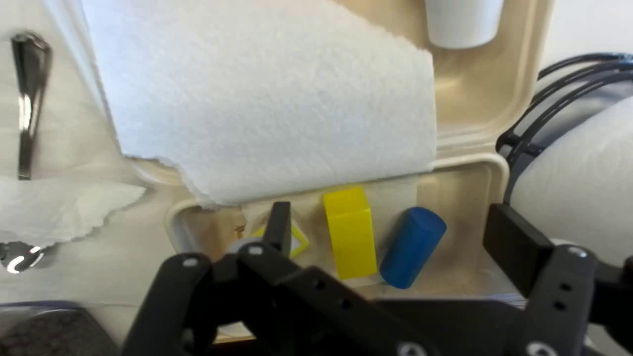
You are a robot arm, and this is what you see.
Question: If the robot collected items in top-down order as shown in the photo, which of the white cup at (462, 22) or the spoon at (30, 104) would be collected later?
Answer: The spoon

Question: Would it be false to say the white cup at (462, 22) is to the right of the yellow block at (351, 237) from the camera's view?
Answer: No

Question: If the spoon at (30, 104) tows the white cup at (462, 22) behind it, which way is the pair heading in the image, left or right?
Answer: Left

Question: A person faces the camera. To push the blue block at (412, 247) toward the spoon at (30, 104), which way should they slide it, their right or left?
Answer: Right

Question: Scanning the photo bottom row first and moving up, which gets encountered earlier, the yellow block at (351, 237) or the white cup at (462, 22)?
Answer: The yellow block

